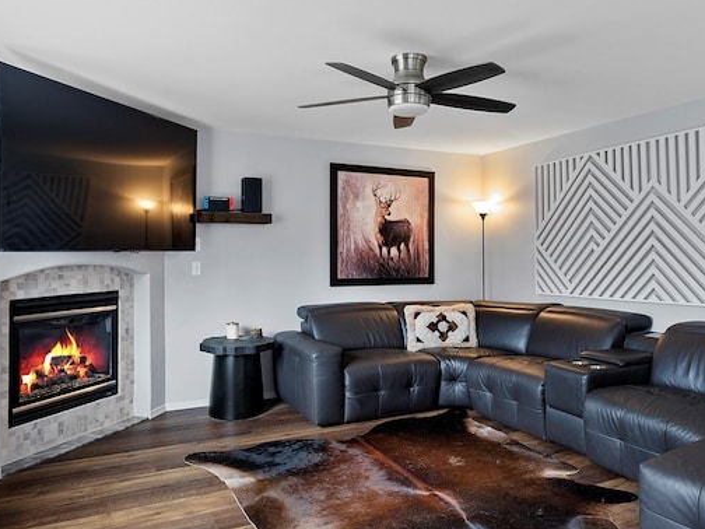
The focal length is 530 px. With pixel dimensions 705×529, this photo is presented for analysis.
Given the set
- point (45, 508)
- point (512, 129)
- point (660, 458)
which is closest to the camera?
point (660, 458)

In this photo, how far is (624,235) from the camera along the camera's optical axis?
4.18 m

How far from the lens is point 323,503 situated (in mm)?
2713

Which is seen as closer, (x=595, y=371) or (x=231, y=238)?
(x=595, y=371)

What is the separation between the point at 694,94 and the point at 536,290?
7.15ft

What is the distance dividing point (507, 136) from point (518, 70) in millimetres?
1819

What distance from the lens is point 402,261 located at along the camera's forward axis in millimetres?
5409

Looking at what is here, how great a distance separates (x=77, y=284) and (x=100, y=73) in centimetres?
149

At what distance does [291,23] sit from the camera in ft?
8.29

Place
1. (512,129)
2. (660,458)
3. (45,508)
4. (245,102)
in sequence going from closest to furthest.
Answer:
(660,458) < (45,508) < (245,102) < (512,129)

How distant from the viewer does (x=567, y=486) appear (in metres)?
2.83

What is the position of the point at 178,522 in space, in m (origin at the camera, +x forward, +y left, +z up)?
(2.58, 0.83, -1.24)

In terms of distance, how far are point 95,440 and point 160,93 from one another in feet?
8.02

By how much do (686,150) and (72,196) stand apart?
4142 millimetres

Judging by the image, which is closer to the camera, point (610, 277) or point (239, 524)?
point (239, 524)

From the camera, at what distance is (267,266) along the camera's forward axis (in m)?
4.90

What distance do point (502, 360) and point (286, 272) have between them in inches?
82.9

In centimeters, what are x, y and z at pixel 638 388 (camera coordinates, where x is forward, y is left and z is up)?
(315, -176, -76)

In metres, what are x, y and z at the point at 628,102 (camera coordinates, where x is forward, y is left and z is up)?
(3.75, -2.01, 1.17)

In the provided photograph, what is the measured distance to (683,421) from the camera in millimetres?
2573

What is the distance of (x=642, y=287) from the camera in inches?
160

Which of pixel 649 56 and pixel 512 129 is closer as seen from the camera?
pixel 649 56

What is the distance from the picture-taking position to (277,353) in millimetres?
4699
